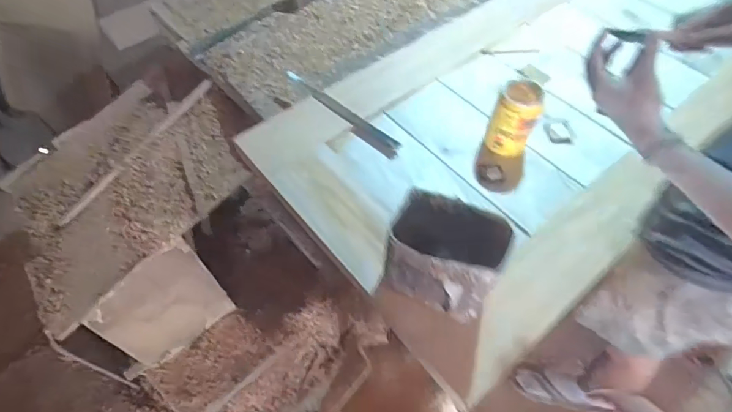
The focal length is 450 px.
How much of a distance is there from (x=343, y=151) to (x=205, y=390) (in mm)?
898

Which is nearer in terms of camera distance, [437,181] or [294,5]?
[437,181]

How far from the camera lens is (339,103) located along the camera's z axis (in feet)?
3.415

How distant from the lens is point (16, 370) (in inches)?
60.23

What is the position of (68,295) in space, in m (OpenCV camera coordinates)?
(-0.740, 0.224, 1.107)

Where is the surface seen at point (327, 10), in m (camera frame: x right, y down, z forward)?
(-0.110, -0.565, 1.292)

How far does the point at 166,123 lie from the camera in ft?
4.125

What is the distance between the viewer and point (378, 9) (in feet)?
4.184

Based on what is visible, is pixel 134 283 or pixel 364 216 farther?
pixel 134 283

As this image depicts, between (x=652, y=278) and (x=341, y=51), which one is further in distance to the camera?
(x=341, y=51)

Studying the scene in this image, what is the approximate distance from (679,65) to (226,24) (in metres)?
1.196

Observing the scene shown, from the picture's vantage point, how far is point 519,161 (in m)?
0.947

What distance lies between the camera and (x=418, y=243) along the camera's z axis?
0.780 meters

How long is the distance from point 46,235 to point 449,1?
133.4cm

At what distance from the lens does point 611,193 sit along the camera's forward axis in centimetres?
87.1

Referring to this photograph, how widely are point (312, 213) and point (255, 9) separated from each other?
0.819 m

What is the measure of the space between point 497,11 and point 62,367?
6.105ft

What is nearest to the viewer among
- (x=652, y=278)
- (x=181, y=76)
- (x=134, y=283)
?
(x=652, y=278)

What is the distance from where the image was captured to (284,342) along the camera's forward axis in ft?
4.700

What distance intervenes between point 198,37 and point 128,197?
1.592ft

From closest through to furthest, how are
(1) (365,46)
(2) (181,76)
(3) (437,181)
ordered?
1. (3) (437,181)
2. (1) (365,46)
3. (2) (181,76)

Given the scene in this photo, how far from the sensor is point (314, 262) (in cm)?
157.5

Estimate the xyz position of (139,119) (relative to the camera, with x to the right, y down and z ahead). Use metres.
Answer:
(-0.664, -0.255, 1.307)
